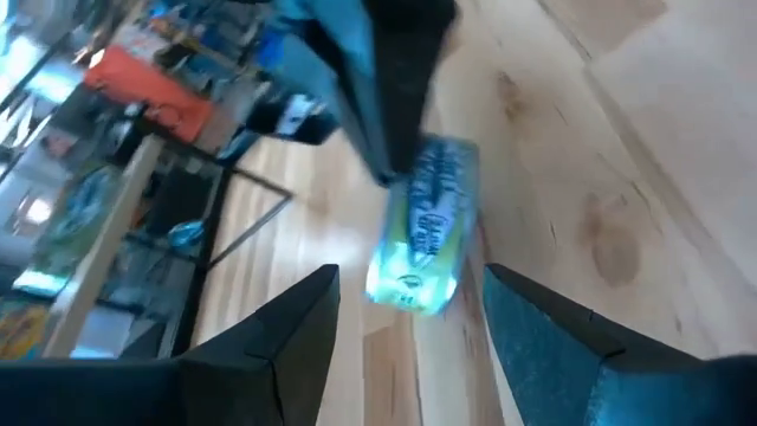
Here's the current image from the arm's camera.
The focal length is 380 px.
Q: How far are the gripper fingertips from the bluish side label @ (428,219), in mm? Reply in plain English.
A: From the fingertips, the distance to the bluish side label @ (428,219) comes to 34 millimeters.
